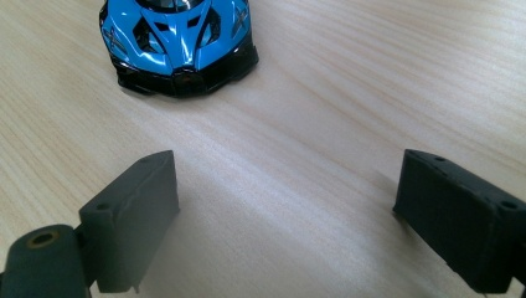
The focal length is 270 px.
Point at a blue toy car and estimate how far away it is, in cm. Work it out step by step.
Pixel: (180, 41)
Opposite edges: (107, 48), (254, 48)
Apparent span = 254 − 107 = 147 px
Real span ≈ 6.4 cm
Distance from the camera = focal length × real span ÷ apparent span = 270 × 6.4 ÷ 147 = 11.8 cm
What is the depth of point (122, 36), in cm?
11.4
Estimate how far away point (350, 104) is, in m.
0.12
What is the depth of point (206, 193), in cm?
10.5
